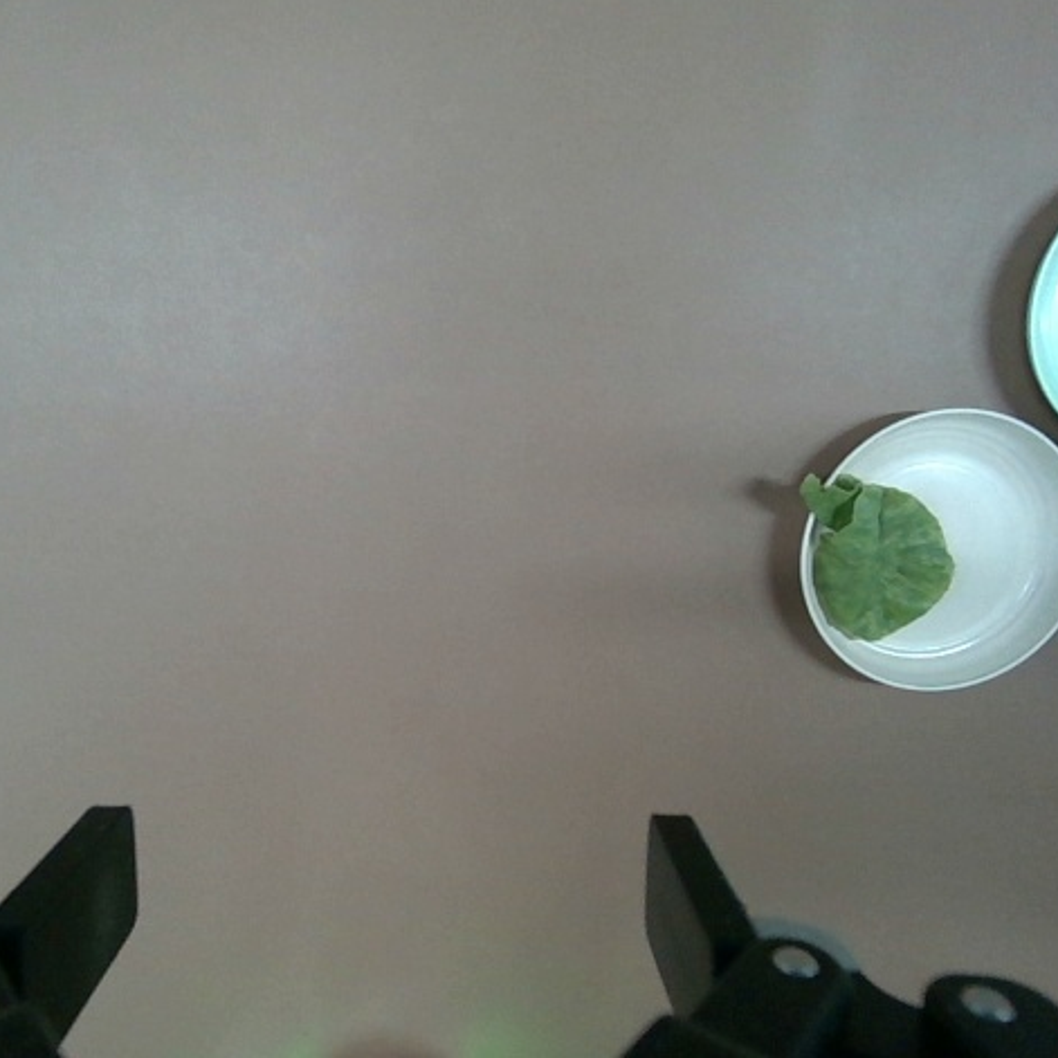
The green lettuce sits 61cm from the camera.
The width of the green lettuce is 9cm.
